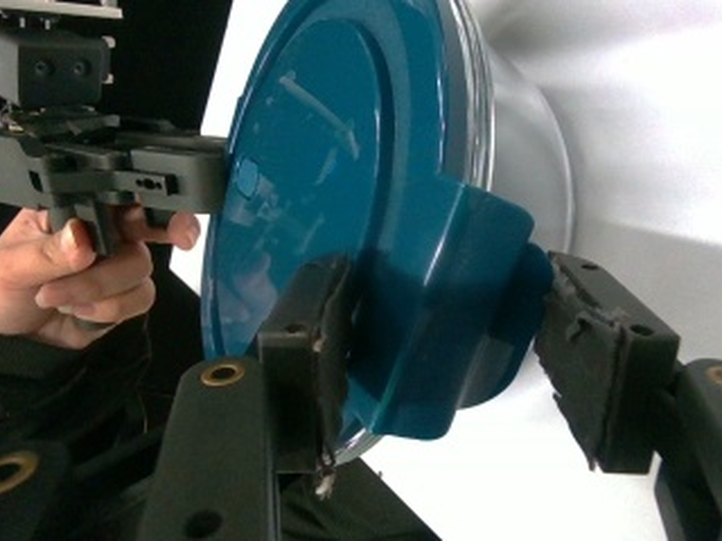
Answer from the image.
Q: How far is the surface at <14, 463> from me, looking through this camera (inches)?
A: 2.4 inches
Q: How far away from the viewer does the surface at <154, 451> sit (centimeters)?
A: 7.0 centimeters
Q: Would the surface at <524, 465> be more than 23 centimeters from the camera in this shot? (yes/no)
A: no
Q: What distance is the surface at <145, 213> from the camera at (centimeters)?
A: 26.7 centimeters
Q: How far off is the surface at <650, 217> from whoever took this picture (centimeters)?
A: 12.3 centimeters
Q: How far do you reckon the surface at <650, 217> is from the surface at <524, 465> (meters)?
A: 0.080 meters
